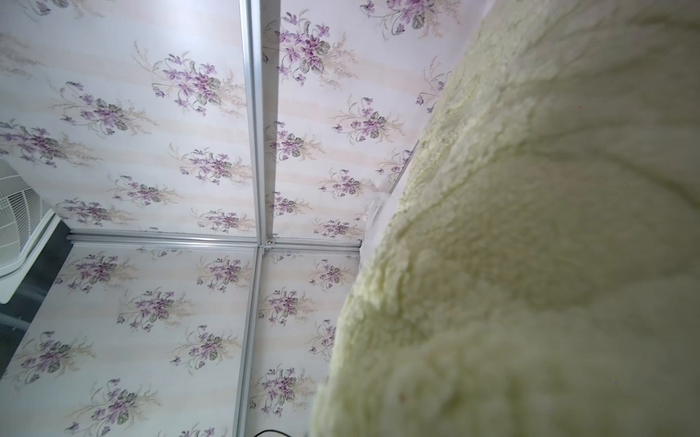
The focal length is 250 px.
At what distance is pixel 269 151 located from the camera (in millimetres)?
643

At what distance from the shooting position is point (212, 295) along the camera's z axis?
0.812 m

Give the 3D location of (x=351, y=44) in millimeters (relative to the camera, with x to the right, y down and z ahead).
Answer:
(1, -309, 469)

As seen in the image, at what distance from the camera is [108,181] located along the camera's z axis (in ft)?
2.157

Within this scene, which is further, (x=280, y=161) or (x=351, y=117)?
(x=280, y=161)

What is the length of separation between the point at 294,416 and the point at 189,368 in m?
0.324

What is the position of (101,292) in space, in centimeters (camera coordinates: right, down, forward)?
(-74.6, 21.0, 72.9)

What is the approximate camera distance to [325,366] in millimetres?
789

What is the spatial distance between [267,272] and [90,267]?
0.521 m

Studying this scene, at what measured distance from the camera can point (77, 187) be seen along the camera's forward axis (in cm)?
66.1

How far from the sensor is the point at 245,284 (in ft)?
2.811

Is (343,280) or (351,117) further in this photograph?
(343,280)

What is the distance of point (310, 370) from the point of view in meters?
0.773

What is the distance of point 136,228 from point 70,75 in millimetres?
478

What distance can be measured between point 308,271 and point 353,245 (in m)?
0.215

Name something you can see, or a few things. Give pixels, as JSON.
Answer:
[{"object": "fleece", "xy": [531, 265]}]

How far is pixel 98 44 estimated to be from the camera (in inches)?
17.09

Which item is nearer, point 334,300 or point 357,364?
point 357,364
